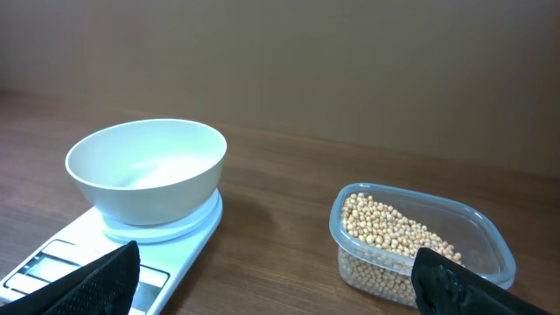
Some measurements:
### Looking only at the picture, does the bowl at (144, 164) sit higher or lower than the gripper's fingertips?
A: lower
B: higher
B: higher

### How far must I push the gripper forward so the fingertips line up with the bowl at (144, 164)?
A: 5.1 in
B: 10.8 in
B: 10.8 in

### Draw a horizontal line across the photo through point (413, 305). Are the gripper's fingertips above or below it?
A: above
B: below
A: above

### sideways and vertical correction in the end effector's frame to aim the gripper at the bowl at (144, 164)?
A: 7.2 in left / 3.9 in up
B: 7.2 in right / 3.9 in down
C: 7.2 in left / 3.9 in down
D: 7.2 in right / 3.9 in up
C: 7.2 in left / 3.9 in down

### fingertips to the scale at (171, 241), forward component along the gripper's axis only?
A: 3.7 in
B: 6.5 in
B: 6.5 in

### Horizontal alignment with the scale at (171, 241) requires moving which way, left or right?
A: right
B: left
B: left

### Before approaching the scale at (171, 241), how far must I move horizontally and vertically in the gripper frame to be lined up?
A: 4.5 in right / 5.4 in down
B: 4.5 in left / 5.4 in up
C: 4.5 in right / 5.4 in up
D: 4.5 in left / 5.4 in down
D: 4.5 in left / 5.4 in down

